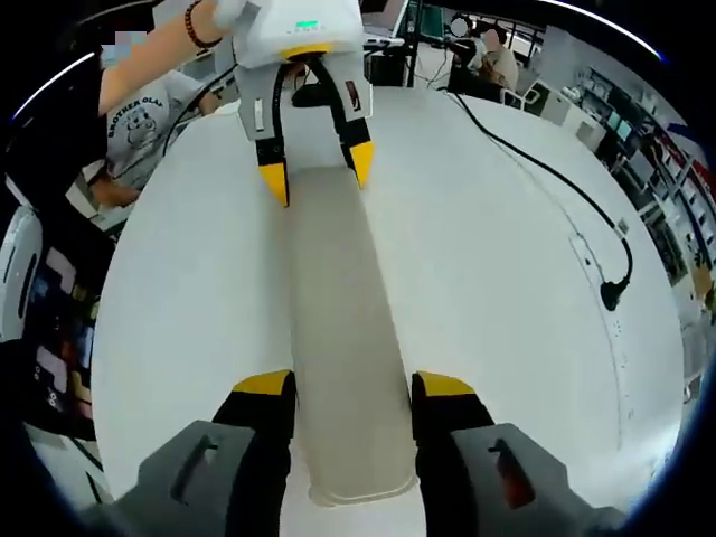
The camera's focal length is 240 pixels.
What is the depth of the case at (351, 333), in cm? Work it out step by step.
True size ≈ 5.2 cm
Opposite edges: (292, 340), (394, 329)
Size in the image = √((394 - 292)² + (340 - 329)²) = 103 px
Depth = focal length · true size / size in the image = 240 · 5.2 / 103 = 12.1 cm
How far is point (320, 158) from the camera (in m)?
0.24
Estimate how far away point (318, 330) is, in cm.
11.2
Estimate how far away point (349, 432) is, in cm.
8.6
